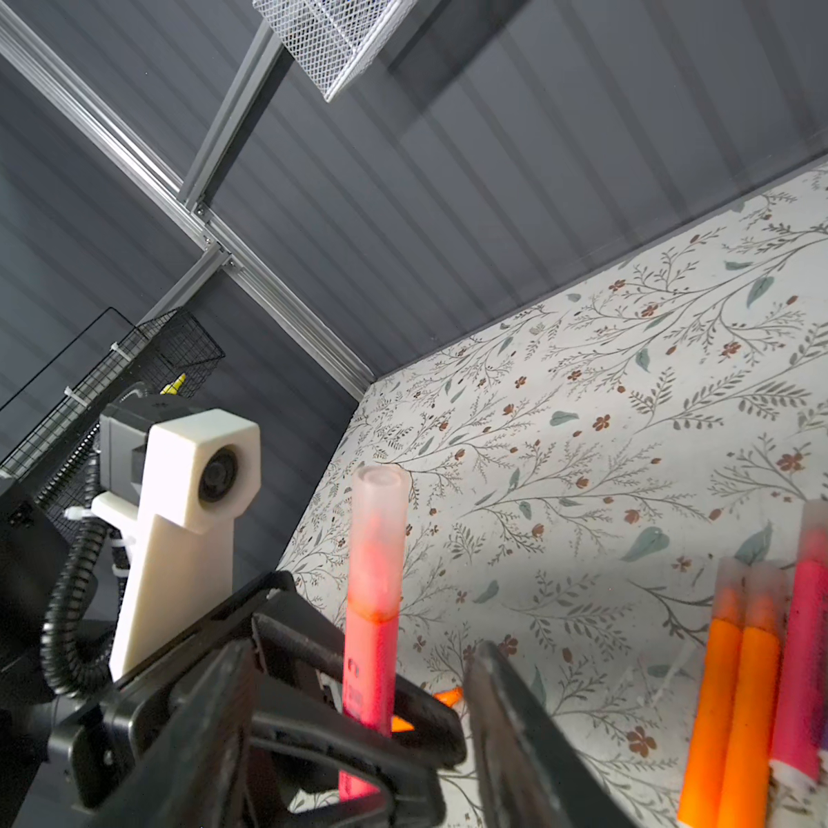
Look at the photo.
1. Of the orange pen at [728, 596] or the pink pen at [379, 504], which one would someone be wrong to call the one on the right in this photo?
the pink pen
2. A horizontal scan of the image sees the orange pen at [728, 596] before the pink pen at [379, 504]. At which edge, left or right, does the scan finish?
left
